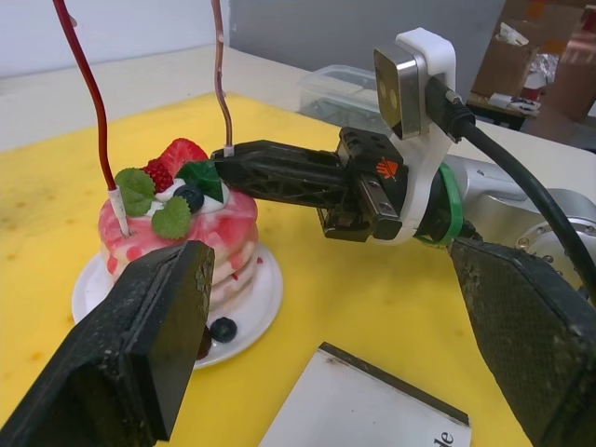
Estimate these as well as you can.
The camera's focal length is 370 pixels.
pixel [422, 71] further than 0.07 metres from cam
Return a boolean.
true
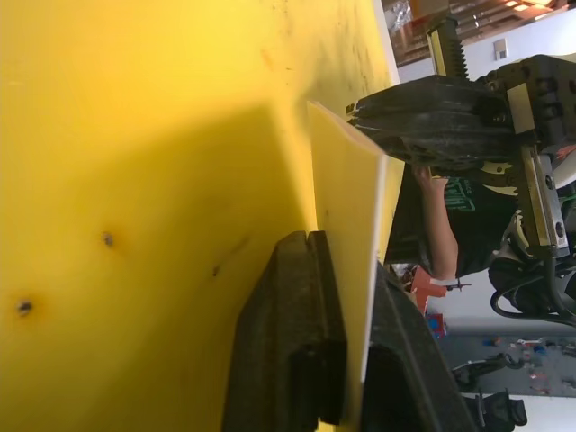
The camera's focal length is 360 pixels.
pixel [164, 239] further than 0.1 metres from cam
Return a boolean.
false
